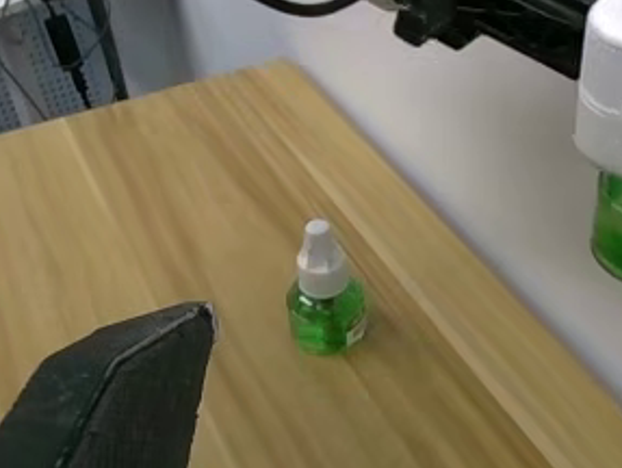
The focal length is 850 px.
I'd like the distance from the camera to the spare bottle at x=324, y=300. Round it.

0.45 meters.

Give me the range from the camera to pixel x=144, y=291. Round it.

0.53 meters.

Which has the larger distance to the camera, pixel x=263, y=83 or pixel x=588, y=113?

Pixel x=263, y=83.

